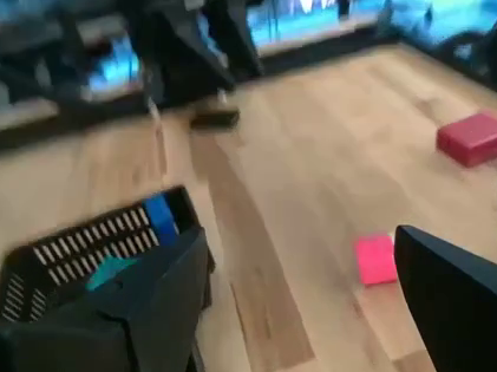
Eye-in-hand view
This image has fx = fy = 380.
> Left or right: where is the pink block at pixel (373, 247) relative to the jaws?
Right
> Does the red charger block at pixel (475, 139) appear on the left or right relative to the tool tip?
Right
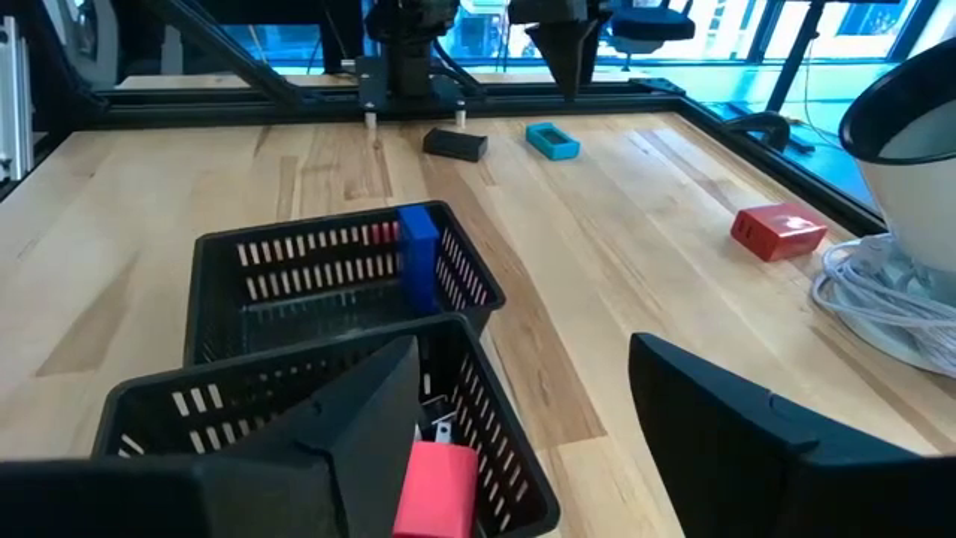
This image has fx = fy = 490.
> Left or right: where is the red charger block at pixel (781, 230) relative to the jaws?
Right
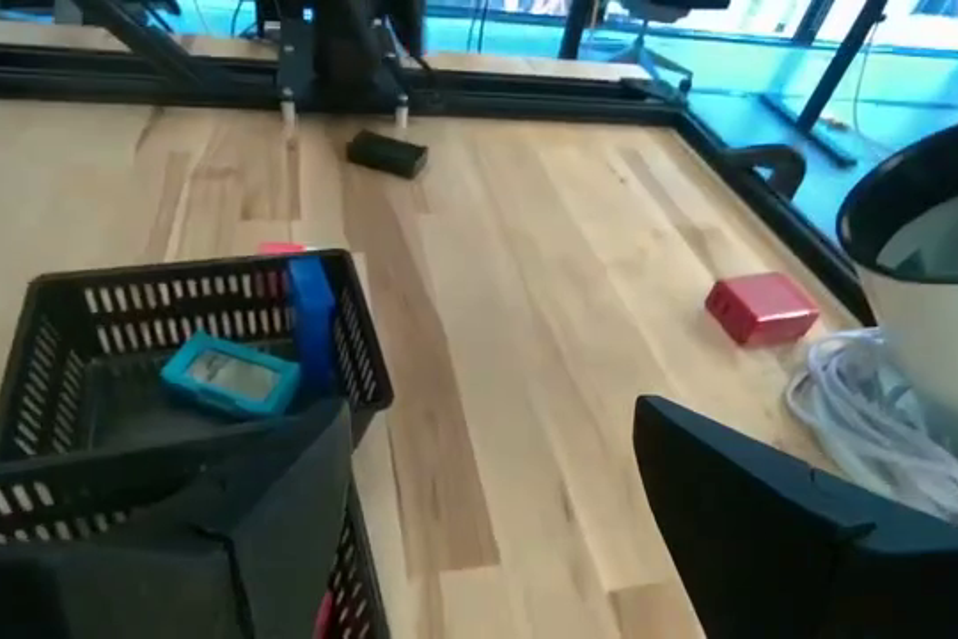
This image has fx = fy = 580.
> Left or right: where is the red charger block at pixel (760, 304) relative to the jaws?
Right
